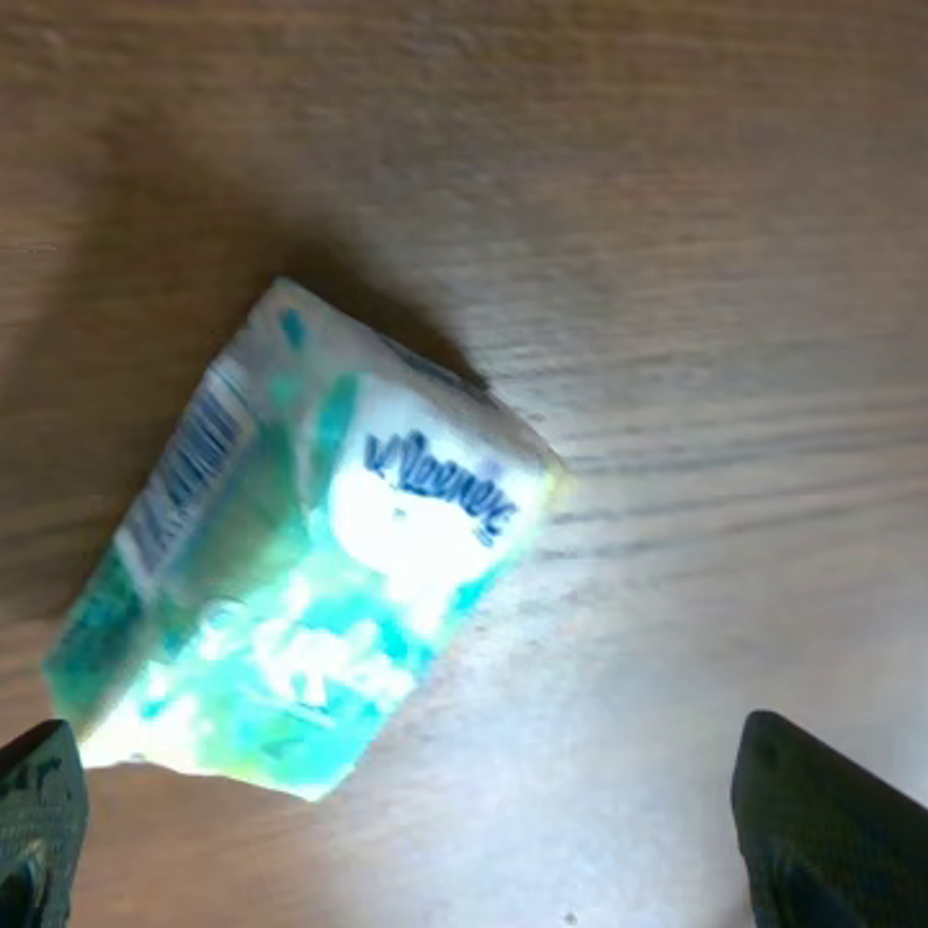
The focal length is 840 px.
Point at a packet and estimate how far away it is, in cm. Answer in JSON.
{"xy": [341, 506], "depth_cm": 10.3}
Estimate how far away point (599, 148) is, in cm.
12.9
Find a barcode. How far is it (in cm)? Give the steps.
Location: (202, 442)
Edges: (139, 560), (231, 393)
Apparent size = √((231 - 139)² + (560 - 393)²) = 191 px
Physical size ≈ 2.8 cm
Distance = focal length · physical size / apparent size = 840 · 2.8 / 191 = 12.3 cm
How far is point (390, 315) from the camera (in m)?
0.132
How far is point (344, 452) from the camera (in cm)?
10.2
